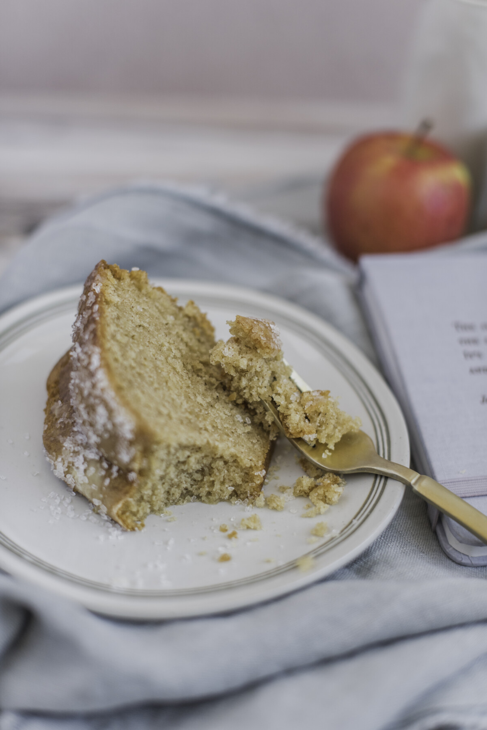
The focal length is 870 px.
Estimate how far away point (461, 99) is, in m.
0.474
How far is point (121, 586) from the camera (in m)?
0.286
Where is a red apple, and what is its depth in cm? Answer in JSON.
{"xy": [396, 195], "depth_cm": 44.2}
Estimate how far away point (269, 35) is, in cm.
54.4
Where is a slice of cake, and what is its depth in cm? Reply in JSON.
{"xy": [147, 406], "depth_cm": 30.1}
